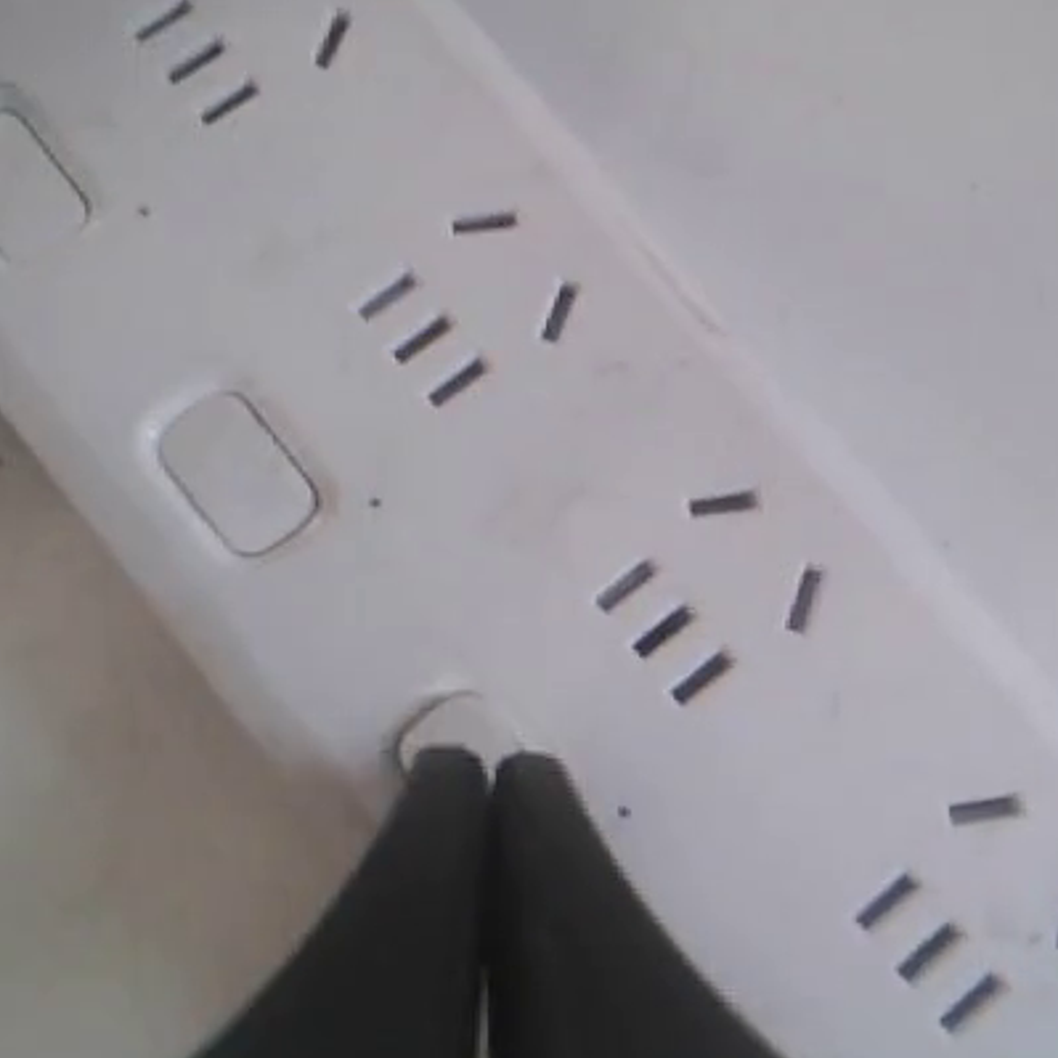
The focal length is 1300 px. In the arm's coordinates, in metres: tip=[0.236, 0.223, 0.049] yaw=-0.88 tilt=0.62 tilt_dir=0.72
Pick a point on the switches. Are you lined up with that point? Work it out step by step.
Switches: pixel (242, 475)
Spot straight below the gripper: (495, 918)
Gap right in the picture ≈ -0.028 m
Gap up in the picture ≈ 0.046 m
Picture right, in the arm's axes = (cos(yaw), sin(yaw)) = (cos(-0.88), sin(-0.88)) = (0.637, -0.771)
Picture up, in the arm's axes = (-sin(yaw), cos(yaw)) = (0.771, 0.637)
Move = gap right × picture right + gap up × picture up = -0.028 × (0.637, -0.771) + 0.046 × (0.771, 0.637) = (0.018, 0.051) m
New position = tip + move = (0.236, 0.223) + (0.018, 0.051) = (0.254, 0.274) m
Distance to move = √(0.018² + 0.051²) = 0.054 m
Lined up (within 0.02 m)? 0.054 ≥ 0.02, so no
